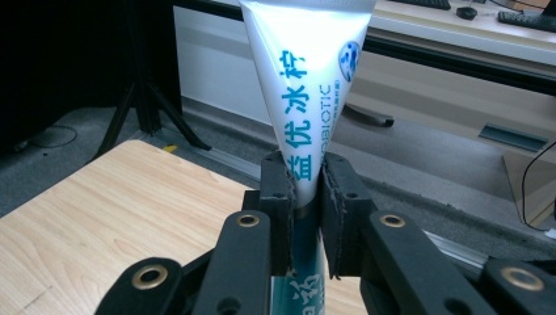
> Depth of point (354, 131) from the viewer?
Close to 1.747 m.
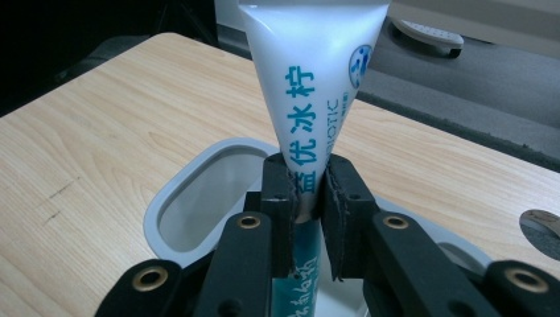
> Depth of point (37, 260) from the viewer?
Close to 0.227 m.
